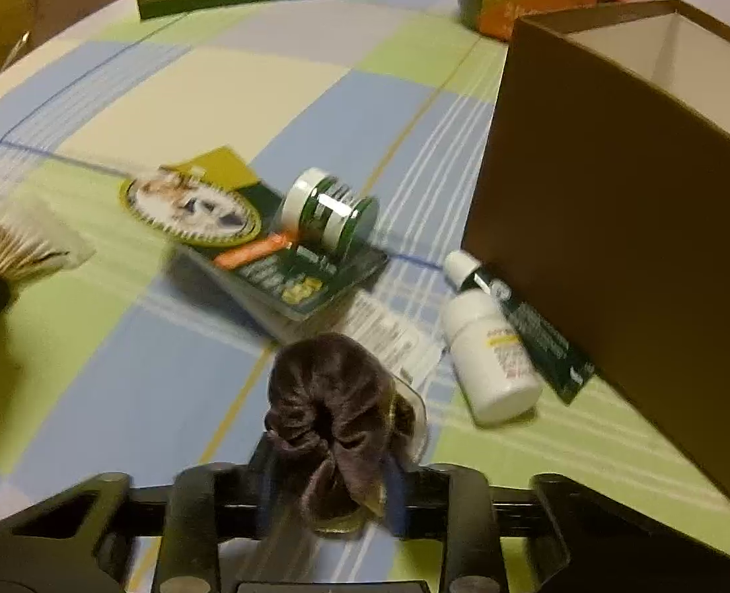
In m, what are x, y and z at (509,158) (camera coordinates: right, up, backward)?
(0.055, 0.052, -0.177)

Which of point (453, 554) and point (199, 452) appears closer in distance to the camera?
point (453, 554)

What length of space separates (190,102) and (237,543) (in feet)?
0.945

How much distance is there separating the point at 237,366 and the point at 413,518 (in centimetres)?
11.7

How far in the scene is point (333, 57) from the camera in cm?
36.3

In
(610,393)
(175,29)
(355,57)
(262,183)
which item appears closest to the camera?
(610,393)

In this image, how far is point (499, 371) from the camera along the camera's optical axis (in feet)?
0.547

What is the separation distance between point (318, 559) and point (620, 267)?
145 millimetres

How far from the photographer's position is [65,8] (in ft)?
2.878

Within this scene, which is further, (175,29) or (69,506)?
(175,29)

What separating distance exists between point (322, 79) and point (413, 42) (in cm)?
11.3

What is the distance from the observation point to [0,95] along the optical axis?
33.6 cm

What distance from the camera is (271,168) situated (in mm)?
267

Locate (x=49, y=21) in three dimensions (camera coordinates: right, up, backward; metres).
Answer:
(-0.710, 0.658, -0.840)

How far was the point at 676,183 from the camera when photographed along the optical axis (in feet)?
0.419

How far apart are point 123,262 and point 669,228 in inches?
9.07

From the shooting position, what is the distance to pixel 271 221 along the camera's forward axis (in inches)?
8.62

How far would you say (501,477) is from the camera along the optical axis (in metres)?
0.166

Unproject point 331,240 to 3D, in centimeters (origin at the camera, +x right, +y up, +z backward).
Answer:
(-1.3, 2.3, -20.2)

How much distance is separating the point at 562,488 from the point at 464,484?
19 mm

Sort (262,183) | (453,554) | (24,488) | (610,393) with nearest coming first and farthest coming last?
1. (453,554)
2. (24,488)
3. (610,393)
4. (262,183)

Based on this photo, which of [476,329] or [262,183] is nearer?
[476,329]

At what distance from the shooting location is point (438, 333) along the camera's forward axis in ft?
0.676
